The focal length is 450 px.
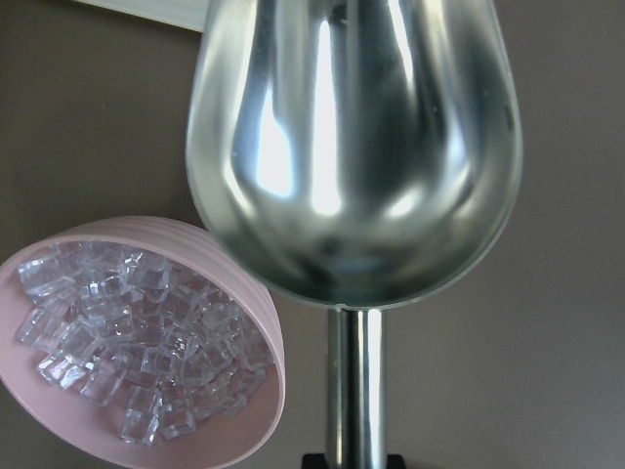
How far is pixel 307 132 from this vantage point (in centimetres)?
14.3

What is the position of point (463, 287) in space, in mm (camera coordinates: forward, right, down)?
(344, 114, 42)

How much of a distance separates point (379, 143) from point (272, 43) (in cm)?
4.6

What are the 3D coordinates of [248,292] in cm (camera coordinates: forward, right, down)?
(26.9, -3.9, 3.5)

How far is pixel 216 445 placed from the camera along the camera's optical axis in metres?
0.349

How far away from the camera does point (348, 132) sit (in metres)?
0.142

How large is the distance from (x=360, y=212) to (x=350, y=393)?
0.052 m

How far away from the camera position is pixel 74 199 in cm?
35.0

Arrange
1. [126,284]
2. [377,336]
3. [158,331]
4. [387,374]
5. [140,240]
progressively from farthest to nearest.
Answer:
1. [387,374]
2. [158,331]
3. [126,284]
4. [140,240]
5. [377,336]

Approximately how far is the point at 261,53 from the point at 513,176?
0.435 feet

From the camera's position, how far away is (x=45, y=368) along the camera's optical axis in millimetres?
320

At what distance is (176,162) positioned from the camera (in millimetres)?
326

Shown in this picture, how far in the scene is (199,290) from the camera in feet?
1.007

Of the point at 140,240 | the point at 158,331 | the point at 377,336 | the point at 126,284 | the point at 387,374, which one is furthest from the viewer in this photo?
the point at 387,374

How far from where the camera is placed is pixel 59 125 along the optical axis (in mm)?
323

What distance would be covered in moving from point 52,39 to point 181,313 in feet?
0.662

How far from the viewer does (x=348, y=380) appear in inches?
5.05

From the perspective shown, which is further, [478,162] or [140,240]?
[140,240]

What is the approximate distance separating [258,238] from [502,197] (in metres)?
0.073

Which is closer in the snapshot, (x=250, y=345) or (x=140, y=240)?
(x=140, y=240)

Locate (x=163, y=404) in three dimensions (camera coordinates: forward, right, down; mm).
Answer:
(354, -118, 134)

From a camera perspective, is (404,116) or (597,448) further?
(597,448)
